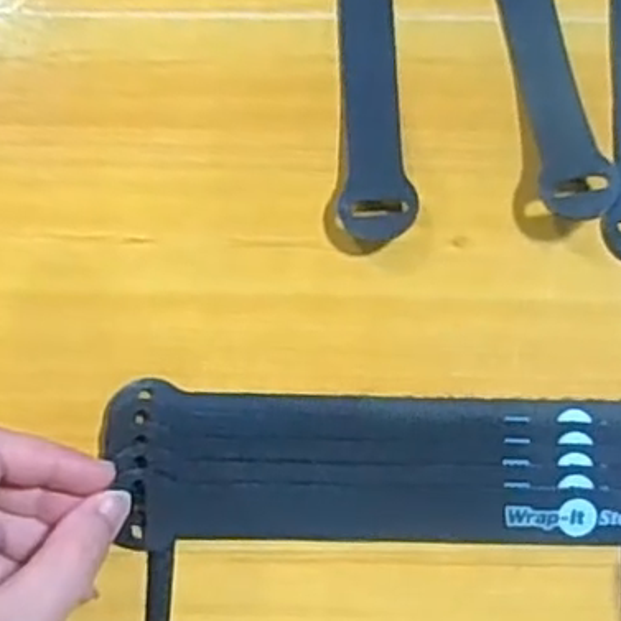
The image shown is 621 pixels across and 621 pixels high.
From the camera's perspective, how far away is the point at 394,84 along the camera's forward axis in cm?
35.2

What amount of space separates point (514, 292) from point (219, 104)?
0.130 m

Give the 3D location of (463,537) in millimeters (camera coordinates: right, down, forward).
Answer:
(52, 77, 306)

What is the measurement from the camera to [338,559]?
1.021 ft

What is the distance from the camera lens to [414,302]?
33.0 cm

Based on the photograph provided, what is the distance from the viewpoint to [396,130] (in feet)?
1.137

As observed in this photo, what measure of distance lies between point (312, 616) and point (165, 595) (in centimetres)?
5.1

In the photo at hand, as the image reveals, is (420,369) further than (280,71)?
No

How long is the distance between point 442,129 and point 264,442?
13.1 cm

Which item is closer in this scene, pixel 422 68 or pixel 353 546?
pixel 353 546

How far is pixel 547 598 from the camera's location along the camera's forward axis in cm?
30.0

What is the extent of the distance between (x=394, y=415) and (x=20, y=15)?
0.208 metres

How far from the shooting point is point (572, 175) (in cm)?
33.2

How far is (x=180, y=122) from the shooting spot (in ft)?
1.184

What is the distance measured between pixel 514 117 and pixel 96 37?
160 mm

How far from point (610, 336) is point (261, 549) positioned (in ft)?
0.466

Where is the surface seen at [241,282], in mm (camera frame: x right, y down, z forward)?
(-24, -9, 340)

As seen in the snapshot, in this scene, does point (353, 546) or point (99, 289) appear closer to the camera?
point (353, 546)

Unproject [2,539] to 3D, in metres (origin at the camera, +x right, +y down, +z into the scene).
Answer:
(-0.100, 0.076, 0.310)

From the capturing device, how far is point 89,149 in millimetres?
360

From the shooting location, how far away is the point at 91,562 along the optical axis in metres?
0.291
